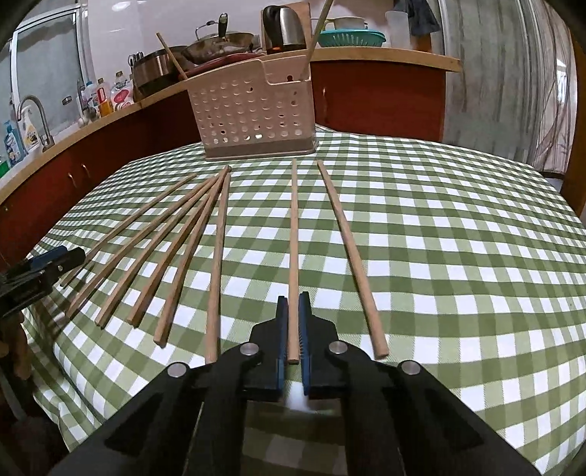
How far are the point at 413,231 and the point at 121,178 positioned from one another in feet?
1.91

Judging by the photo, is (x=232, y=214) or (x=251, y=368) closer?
(x=251, y=368)

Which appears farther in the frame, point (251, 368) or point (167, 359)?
point (167, 359)

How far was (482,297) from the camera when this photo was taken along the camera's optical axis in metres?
0.11

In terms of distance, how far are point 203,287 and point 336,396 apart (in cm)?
11.6

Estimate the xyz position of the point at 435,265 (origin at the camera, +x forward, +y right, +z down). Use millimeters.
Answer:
(138, 97, 18)

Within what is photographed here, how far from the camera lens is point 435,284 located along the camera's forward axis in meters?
0.13

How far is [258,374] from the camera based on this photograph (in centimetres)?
6.9

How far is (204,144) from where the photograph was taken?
1.128 feet

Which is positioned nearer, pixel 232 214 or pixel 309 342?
pixel 309 342

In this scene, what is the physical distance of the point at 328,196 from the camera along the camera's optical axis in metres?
0.22

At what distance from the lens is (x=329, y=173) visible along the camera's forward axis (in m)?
0.26

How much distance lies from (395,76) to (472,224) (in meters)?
0.52

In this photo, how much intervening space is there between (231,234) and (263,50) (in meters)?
1.22

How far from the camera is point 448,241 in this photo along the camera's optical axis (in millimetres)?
153

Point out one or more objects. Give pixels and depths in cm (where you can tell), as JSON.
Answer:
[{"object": "pink perforated utensil holder", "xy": [252, 110], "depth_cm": 28.5}, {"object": "kettle", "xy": [284, 24]}]

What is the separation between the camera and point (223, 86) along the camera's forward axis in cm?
26.6

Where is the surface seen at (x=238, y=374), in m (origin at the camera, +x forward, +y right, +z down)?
(0.065, -0.018, 0.044)
